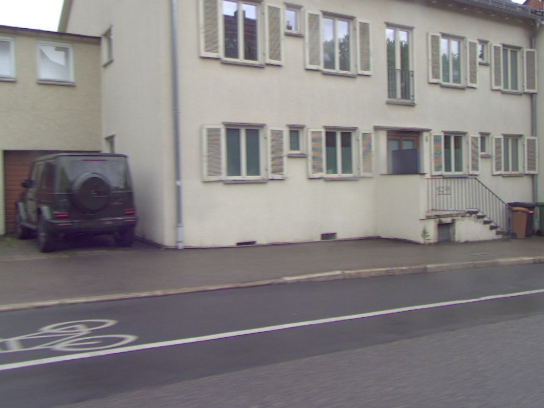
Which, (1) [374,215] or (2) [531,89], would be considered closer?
(1) [374,215]

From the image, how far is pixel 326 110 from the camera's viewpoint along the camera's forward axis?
1318 centimetres

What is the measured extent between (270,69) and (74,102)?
19.0ft

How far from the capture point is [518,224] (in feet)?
53.3

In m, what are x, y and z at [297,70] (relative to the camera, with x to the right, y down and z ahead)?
(0.61, -3.20, 12.60)

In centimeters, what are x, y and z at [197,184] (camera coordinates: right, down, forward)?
(-167, -42, 1110)

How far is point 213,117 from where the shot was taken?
11.2 meters

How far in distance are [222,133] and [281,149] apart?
1601 millimetres

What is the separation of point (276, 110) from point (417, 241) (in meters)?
4.69

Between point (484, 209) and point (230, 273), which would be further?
point (484, 209)

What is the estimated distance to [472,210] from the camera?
1451 centimetres

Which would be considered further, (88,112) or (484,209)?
(484,209)

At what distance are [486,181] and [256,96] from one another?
9.14 meters

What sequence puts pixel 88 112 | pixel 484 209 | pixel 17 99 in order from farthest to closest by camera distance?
pixel 484 209 > pixel 88 112 > pixel 17 99

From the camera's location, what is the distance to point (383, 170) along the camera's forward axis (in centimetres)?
1394

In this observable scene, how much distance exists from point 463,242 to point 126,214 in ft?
29.7

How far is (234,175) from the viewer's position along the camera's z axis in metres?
11.5

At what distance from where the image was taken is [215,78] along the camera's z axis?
442 inches

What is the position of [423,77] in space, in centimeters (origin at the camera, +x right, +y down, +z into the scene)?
(441, -359, 1535)

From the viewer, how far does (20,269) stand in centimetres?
730

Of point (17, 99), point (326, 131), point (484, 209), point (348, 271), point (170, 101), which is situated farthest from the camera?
point (484, 209)

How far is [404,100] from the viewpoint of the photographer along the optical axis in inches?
584

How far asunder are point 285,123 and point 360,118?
2497 millimetres
